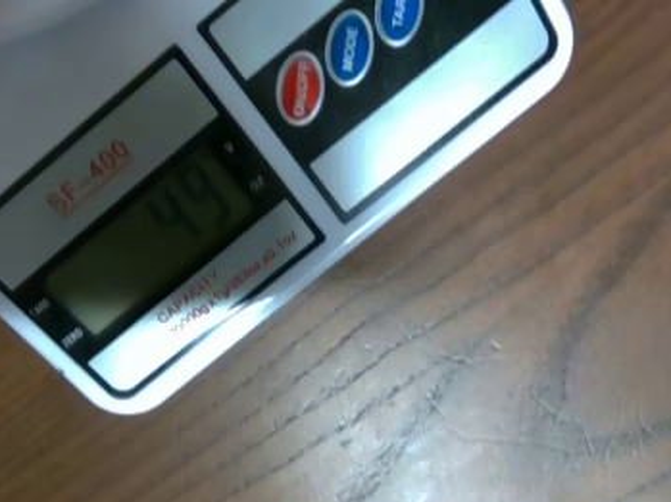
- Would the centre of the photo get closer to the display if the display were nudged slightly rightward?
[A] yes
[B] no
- A
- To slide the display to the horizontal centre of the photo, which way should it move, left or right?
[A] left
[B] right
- B
